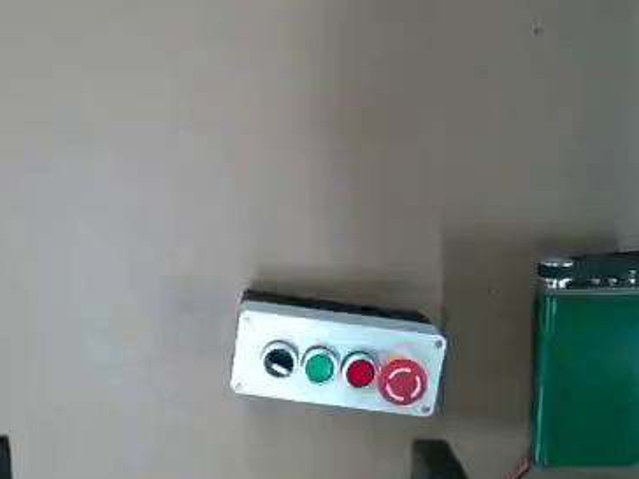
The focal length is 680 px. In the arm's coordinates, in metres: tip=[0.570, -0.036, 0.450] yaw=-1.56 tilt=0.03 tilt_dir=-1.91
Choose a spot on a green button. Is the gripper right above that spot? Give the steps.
Green button: at (316, 367)
Where the gripper would land: (236, 216)
Offset right in the image: about 0.065 m
Offset up in the image: about -0.115 m
Image right, in the arm's axes = (cos(yaw), sin(yaw)) = (cos(-1.56), sin(-1.56)) = (0.011, -1.000)
Image up, in the arm's axes = (-sin(yaw), cos(yaw)) = (1.000, 0.011)
Move = offset right * image right + offset up * image up = 0.065 * (0.011, -1.000) + (-0.115) * (1.000, 0.011) = (-0.114, -0.066) m
Goal = tip + move = (0.570, -0.036) + (-0.114, -0.066) = (0.456, -0.102) m
Distance to move = sqrt((-0.114)^2 + (-0.066)^2) = 0.132 m
Lined up (within 0.02 m)? 0.132 >= 0.02, so no
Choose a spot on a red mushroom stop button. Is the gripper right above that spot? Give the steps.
Red mushroom stop button: at (402, 381)
Where the gripper would land: (236, 216)
Offset right in the image: about 0.132 m
Offset up in the image: about -0.123 m
Image right, in the arm's axes = (cos(yaw), sin(yaw)) = (cos(-1.56), sin(-1.56)) = (0.011, -1.000)
Image up, in the arm's axes = (-sin(yaw), cos(yaw)) = (1.000, 0.011)
Move = offset right * image right + offset up * image up = 0.132 * (0.011, -1.000) + (-0.123) * (1.000, 0.011) = (-0.122, -0.133) m
Goal = tip + move = (0.570, -0.036) + (-0.122, -0.133) = (0.448, -0.169) m
Distance to move = sqrt((-0.122)^2 + (-0.133)^2) = 0.180 m
Lined up (within 0.02 m)? 0.180 >= 0.02, so no
